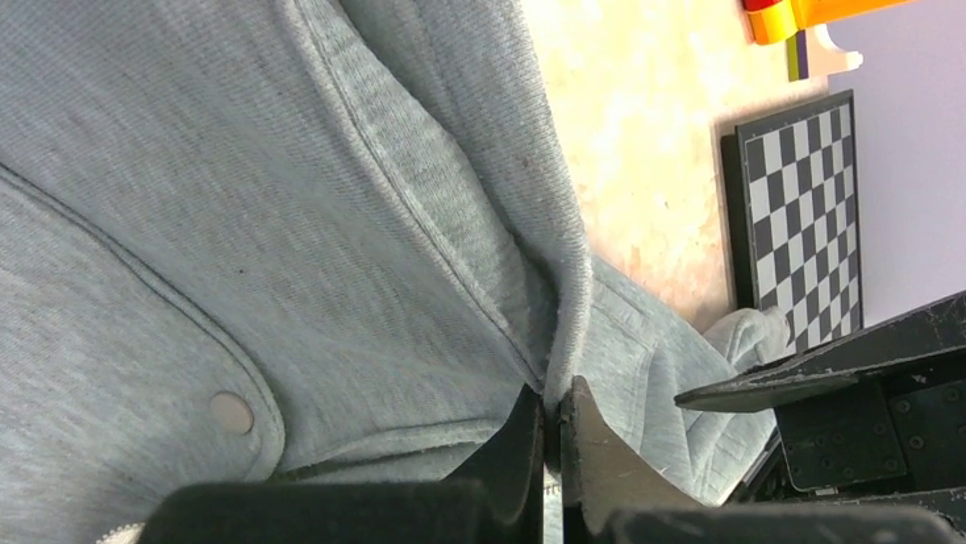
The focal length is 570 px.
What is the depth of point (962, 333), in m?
0.204
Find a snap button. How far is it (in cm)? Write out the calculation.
Position in the image: (229, 407)
Endpoints: (214, 396), (249, 430)
Span in the image = √((249 − 214)² + (430 − 396)²) = 49 px
Actual span ≈ 1.5 cm
Distance = focal length × actual span ÷ span in the image = 570 × 1.5 ÷ 49 = 17.4 cm
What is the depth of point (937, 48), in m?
0.624
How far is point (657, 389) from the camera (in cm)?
40.9
